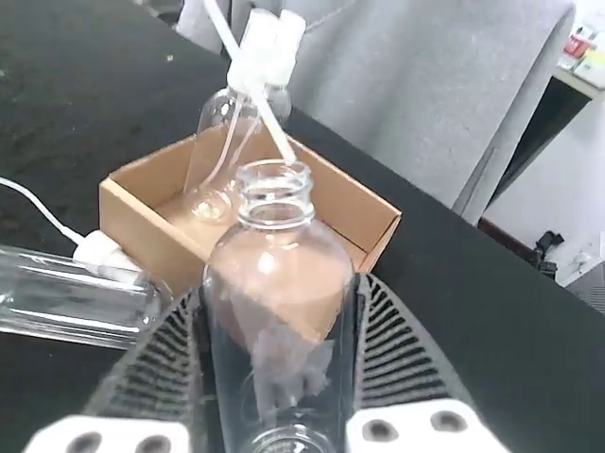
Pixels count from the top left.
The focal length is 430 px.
In this image, the depth of the point at (425, 295) is roughly 336 millimetres.
The picture puts the point at (305, 76) at a depth of 604 millimetres.
Measured in 3D, the distance from the point at (425, 295) to the point at (174, 255) is 199 millimetres.
